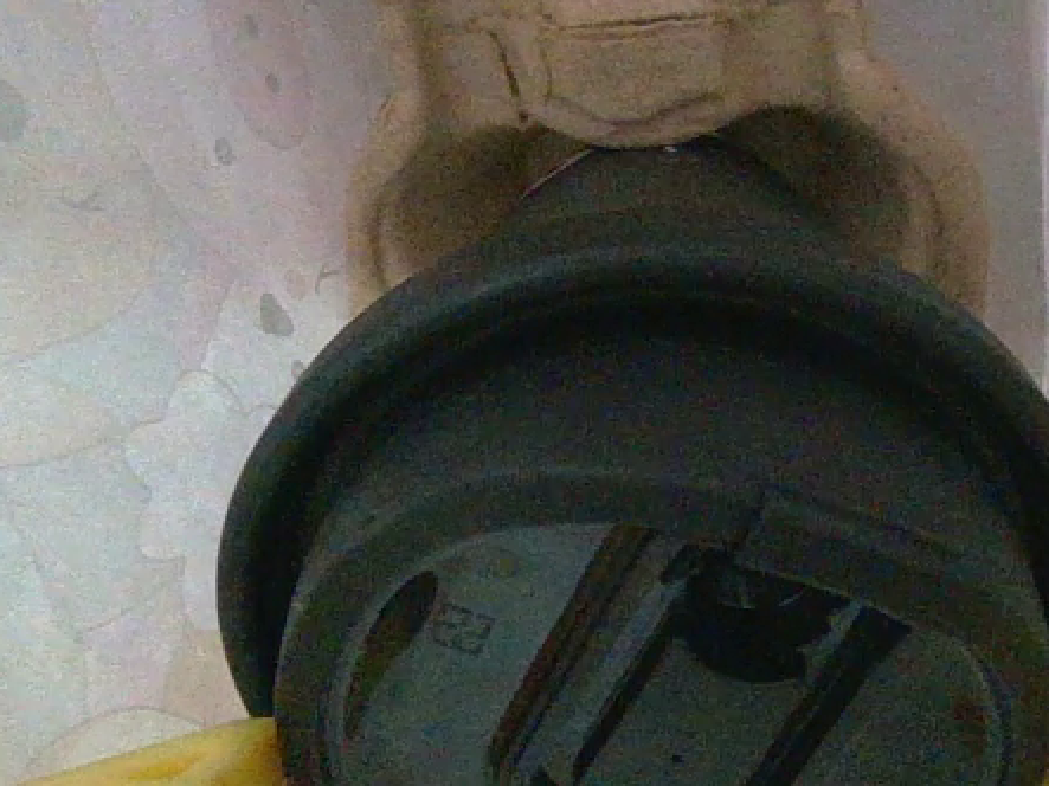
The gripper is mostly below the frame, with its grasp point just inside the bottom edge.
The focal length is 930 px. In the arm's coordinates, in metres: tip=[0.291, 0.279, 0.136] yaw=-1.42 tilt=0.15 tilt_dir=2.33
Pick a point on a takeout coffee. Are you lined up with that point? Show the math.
Takeout coffee: pixel (664, 621)
Where the gripper would land: (664, 758)
Gap right in the picture ≈ 0.001 m
Gap up in the picture ≈ 0.025 m
Picture right, in the arm's axes = (cos(yaw), sin(yaw)) = (cos(-1.42), sin(-1.42)) = (0.150, -0.989)
Picture up, in the arm's axes = (-sin(yaw), cos(yaw)) = (0.989, 0.150)
Move = gap right * picture right + gap up * picture up = 0.001 * (0.150, -0.989) + 0.025 * (0.989, 0.150) = (0.025, 0.003) m
Target = tip + move = (0.291, 0.279) + (0.025, 0.003) = (0.316, 0.282) m
Distance to move = sqrt(0.025^2 + 0.003^2) = 0.025 m
Lined up (within 0.02 m)? 0.025 >= 0.02, so no
